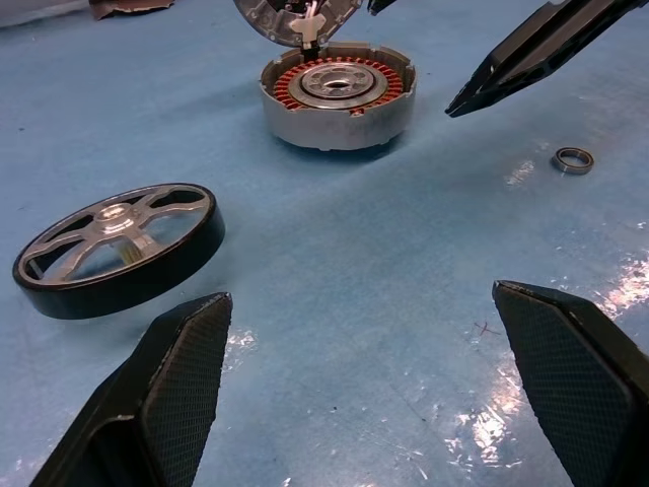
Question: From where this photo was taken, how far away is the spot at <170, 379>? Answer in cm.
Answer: Approx. 7 centimeters

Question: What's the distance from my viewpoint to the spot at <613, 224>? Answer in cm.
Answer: Approx. 20 centimeters

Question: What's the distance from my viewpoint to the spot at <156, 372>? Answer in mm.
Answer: Approx. 66 millimeters

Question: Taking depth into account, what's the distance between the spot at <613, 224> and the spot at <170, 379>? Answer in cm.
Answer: Approx. 22 centimeters

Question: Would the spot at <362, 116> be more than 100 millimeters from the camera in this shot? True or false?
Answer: True

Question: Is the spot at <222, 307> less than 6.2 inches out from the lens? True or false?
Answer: True

